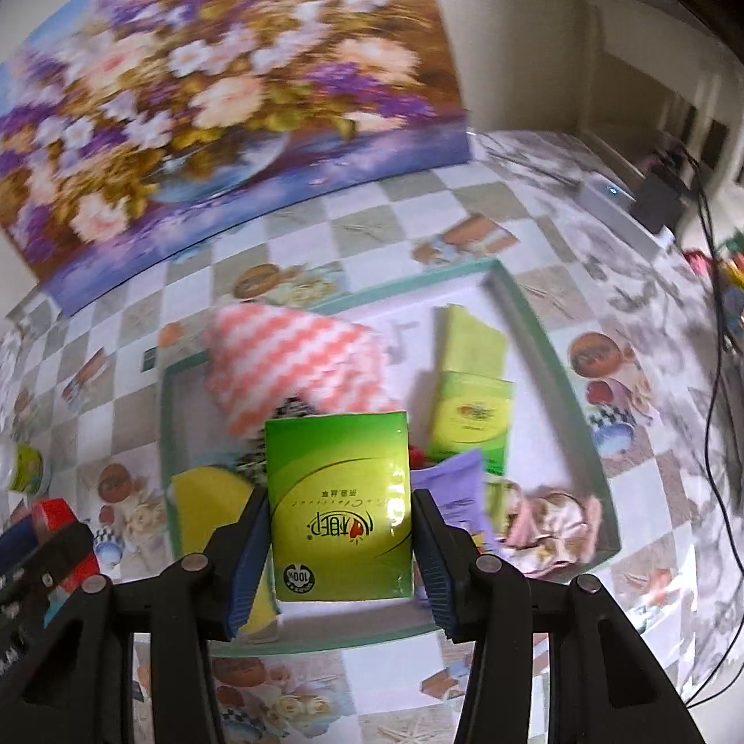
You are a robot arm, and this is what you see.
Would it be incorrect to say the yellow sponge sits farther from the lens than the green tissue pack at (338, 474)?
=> No
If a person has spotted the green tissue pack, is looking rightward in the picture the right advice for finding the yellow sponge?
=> No
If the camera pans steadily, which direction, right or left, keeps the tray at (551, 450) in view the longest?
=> Right
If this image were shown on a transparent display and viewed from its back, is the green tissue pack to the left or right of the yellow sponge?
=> Left
